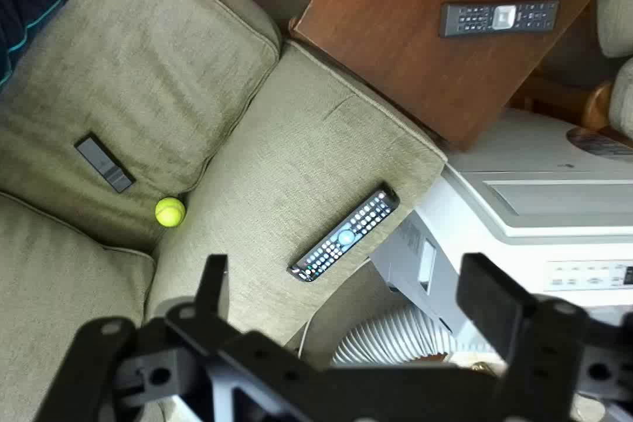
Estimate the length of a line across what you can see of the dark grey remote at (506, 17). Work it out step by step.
Actual size ≈ 19.5 cm
Endpoints: (441, 20), (556, 16)
Size in pixels = √((556 - 441)² + (20 - 16)²) = 115 px
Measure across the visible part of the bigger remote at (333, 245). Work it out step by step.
Actual size ≈ 20.9 cm
Endpoints: (297, 278), (394, 192)
Size in pixels = √((394 - 297)² + (278 - 192)²) = 130 px
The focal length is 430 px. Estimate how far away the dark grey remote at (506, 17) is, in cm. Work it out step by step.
Depth = focal length · actual size / size in pixels = 430 · 19.5 / 115 = 72.9 cm
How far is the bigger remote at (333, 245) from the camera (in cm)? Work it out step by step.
Depth = focal length · actual size / size in pixels = 430 · 20.9 / 130 = 69.1 cm
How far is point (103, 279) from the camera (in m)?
0.821
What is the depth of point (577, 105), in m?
1.124
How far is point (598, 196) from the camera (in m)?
0.710
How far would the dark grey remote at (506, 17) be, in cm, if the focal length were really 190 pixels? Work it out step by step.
Depth = focal length · actual size / size in pixels = 190 · 19.5 / 115 = 32.2 cm
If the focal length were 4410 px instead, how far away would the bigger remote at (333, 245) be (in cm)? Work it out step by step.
Depth = focal length · actual size / size in pixels = 4410 · 20.9 / 130 = 709.0 cm
